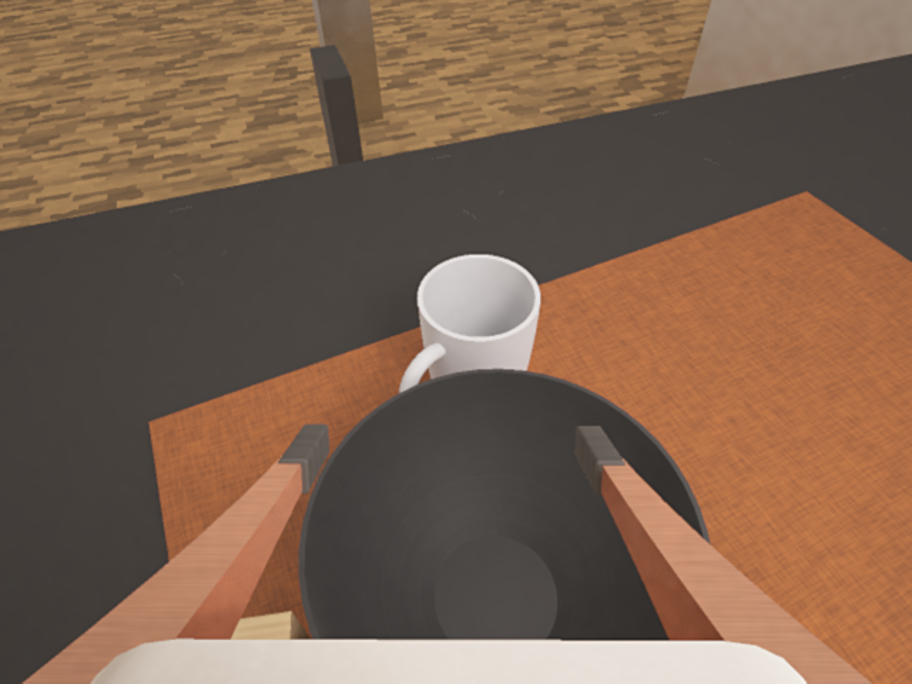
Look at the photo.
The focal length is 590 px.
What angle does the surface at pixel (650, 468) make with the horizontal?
80°.
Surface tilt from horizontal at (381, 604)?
51°.
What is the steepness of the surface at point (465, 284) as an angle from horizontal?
88°.
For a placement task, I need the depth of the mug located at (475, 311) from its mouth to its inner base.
9 centimetres.
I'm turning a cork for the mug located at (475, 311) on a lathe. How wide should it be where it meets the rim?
7 centimetres.
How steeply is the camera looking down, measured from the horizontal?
49°.
